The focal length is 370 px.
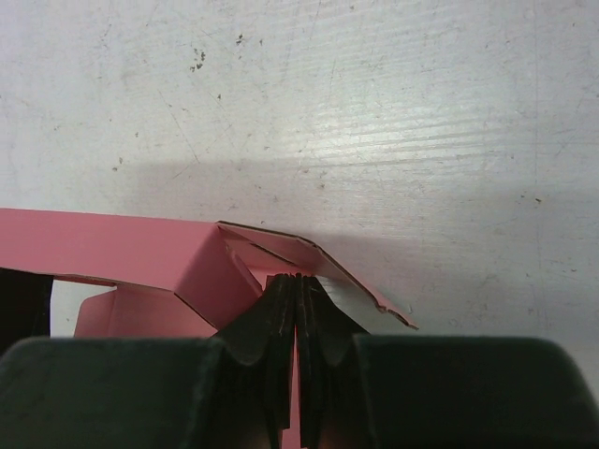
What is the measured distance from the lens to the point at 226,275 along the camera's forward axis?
0.107m

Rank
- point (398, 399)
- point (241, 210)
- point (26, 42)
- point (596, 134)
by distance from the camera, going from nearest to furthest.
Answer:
point (398, 399), point (596, 134), point (241, 210), point (26, 42)

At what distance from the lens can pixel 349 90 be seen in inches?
6.14

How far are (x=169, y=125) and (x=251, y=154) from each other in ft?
0.176

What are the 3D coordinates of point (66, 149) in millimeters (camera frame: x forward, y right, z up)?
(233, -147, 47)

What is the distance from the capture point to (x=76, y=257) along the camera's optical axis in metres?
0.101

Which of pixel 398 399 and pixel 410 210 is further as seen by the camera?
pixel 410 210

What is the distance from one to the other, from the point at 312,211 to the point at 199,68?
3.73 inches

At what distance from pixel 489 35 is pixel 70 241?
15.7cm

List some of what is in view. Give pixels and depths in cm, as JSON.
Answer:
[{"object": "paper box", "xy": [122, 253], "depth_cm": 9.6}]

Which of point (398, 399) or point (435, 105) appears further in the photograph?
point (435, 105)

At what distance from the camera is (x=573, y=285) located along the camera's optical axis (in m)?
0.128

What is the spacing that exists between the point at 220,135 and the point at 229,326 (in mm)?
120

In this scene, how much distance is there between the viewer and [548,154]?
0.129m

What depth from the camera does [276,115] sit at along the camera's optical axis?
17.1 centimetres

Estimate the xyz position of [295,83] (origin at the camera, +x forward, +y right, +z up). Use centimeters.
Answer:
(16.6, -0.1, 6.3)

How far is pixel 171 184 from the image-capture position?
19.9 centimetres

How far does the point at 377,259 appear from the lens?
15.6 cm
